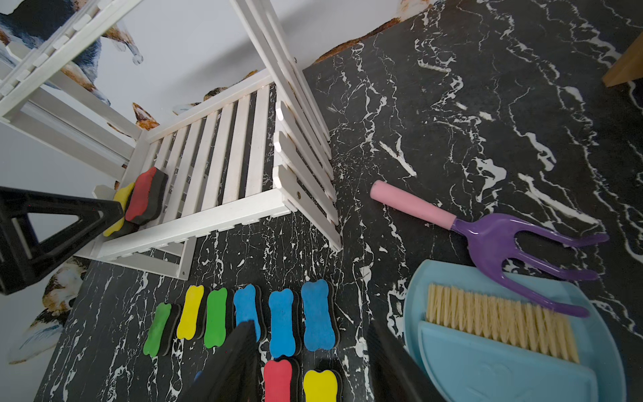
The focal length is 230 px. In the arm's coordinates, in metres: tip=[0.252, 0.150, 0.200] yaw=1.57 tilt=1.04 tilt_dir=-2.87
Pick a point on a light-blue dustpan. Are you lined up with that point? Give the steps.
Light-blue dustpan: at (476, 369)
Where the gripper would land if lowered straight down: (390, 339)
Gap right in the picture ≈ 0.073 m
Gap up in the picture ≈ -0.021 m
Picture right, in the arm's axes = (cos(yaw), sin(yaw)) = (cos(1.57), sin(1.57)) = (0.001, 1.000)
Picture up, in the arm's axes = (-sin(yaw), cos(yaw)) = (-1.000, 0.001)
Move = gap right * picture right + gap up * picture up = 0.073 * (0.001, 1.000) + (-0.021) * (-1.000, 0.001) = (0.021, 0.073) m
New position = tip + move = (0.252, 0.150) + (0.021, 0.073) = (0.273, 0.223) m
Distance to move = sqrt(0.021^2 + 0.073^2) = 0.076 m
Lined up (within 0.02 m)? 0.076 >= 0.02, so no
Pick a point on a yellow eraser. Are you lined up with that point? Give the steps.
Yellow eraser: at (320, 383)
Where the gripper would land if lowered straight down: (390, 339)
Gap right in the picture ≈ -0.078 m
Gap up in the picture ≈ -0.039 m
Picture right, in the arm's axes = (cos(yaw), sin(yaw)) = (cos(1.57), sin(1.57)) = (0.001, 1.000)
Picture up, in the arm's axes = (-sin(yaw), cos(yaw)) = (-1.000, 0.001)
Move = gap right * picture right + gap up * picture up = -0.078 * (0.001, 1.000) + (-0.039) * (-1.000, 0.001) = (0.039, -0.078) m
New position = tip + move = (0.252, 0.150) + (0.039, -0.078) = (0.291, 0.072) m
Distance to move = sqrt(0.039^2 + (-0.078)^2) = 0.087 m
Lined up (within 0.02 m)? 0.087 >= 0.02, so no
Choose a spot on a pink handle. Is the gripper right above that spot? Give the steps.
Pink handle: at (385, 193)
Where the gripper would land if lowered straight down: (390, 339)
Gap right in the picture ≈ 0.021 m, ignoring height (the point only appears left of the landing spot because of the viewpoint)
Gap up in the picture ≈ 0.154 m
Picture right, in the arm's axes = (cos(yaw), sin(yaw)) = (cos(1.57), sin(1.57)) = (0.001, 1.000)
Picture up, in the arm's axes = (-sin(yaw), cos(yaw)) = (-1.000, 0.001)
Move = gap right * picture right + gap up * picture up = 0.021 * (0.001, 1.000) + 0.154 * (-1.000, 0.001) = (-0.154, 0.021) m
New position = tip + move = (0.252, 0.150) + (-0.154, 0.021) = (0.098, 0.171) m
Distance to move = sqrt((-0.154)^2 + 0.021^2) = 0.155 m
Lined up (within 0.02 m)? 0.155 >= 0.02, so no
